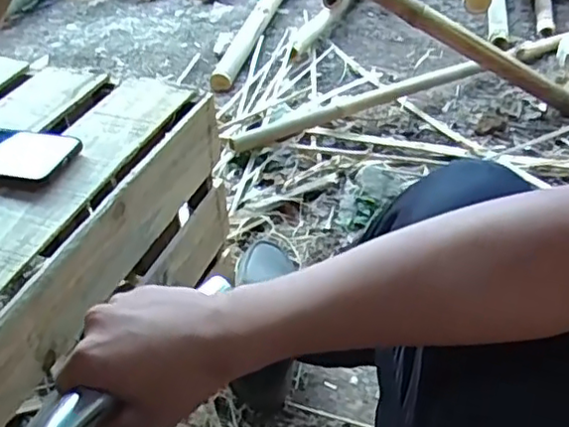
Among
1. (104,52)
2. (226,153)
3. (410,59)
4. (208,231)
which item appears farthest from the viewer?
(104,52)

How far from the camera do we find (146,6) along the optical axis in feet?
6.806

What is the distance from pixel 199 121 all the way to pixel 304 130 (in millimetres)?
598

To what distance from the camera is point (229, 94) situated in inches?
59.83

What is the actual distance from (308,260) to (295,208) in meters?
0.127

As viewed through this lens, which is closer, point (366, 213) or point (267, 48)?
point (366, 213)

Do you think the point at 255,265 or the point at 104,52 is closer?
the point at 255,265

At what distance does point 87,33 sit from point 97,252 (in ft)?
4.980

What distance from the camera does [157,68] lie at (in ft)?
5.582

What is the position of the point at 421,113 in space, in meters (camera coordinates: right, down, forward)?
(0.299, -0.218, 1.391)

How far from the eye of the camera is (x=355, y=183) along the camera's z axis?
1165 millimetres

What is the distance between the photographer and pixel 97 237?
23.07 inches

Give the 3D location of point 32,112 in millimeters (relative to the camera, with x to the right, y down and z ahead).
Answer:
(-289, -116, 715)

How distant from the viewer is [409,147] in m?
1.252

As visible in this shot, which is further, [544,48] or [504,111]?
[544,48]

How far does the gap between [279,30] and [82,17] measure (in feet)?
2.383

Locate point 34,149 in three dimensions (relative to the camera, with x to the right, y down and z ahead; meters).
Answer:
(-0.251, -0.064, 0.626)

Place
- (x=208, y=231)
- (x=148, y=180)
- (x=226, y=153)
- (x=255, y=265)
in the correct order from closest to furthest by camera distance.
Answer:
(x=148, y=180) → (x=208, y=231) → (x=255, y=265) → (x=226, y=153)

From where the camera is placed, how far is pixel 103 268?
0.608 metres

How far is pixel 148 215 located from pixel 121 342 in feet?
0.928

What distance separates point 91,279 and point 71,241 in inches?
2.34

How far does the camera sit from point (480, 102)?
138.5cm

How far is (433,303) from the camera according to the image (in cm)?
37.6
